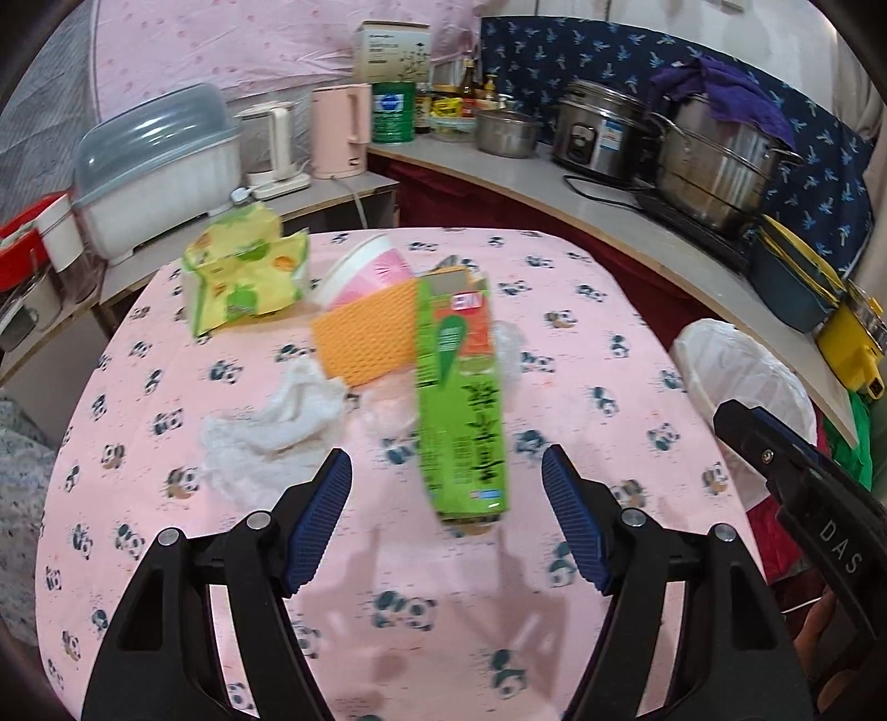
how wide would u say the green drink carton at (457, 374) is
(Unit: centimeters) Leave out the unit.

5.4

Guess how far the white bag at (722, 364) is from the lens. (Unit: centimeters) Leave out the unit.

38.9

